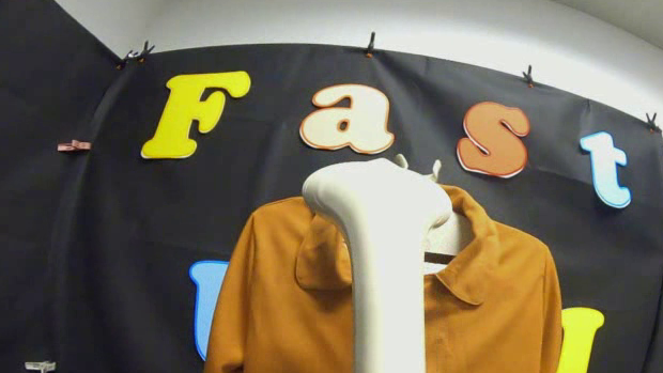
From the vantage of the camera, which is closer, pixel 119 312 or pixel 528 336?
pixel 528 336

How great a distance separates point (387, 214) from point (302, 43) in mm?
1054

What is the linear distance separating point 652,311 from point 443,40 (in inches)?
48.94

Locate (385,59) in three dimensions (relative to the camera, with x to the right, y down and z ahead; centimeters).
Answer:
(14.3, -45.7, 100.8)

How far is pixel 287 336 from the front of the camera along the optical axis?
35.0 centimetres

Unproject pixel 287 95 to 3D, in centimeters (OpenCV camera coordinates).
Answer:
(-12.9, -29.5, 95.1)

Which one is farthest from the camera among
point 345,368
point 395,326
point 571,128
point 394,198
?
point 571,128

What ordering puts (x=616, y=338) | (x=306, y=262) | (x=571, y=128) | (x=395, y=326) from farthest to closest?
(x=571, y=128) > (x=616, y=338) > (x=306, y=262) > (x=395, y=326)

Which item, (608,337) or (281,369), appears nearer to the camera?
(281,369)

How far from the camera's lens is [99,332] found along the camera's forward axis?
2.316 feet

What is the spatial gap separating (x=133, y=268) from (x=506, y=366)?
0.845 meters

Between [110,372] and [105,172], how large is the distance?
0.622 m

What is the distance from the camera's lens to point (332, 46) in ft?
3.375

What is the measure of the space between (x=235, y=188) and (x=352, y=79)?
1.556 feet

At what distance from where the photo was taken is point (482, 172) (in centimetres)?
85.9

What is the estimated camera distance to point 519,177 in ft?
2.810

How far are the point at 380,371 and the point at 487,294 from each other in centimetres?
30.8

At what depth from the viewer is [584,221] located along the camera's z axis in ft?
2.618

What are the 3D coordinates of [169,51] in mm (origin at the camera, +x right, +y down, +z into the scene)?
(-569, -565, 1034)

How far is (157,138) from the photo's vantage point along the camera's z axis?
0.905 meters

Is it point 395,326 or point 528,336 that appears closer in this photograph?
point 395,326

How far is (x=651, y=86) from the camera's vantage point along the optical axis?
1.011 meters

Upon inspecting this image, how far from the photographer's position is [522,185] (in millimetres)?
849
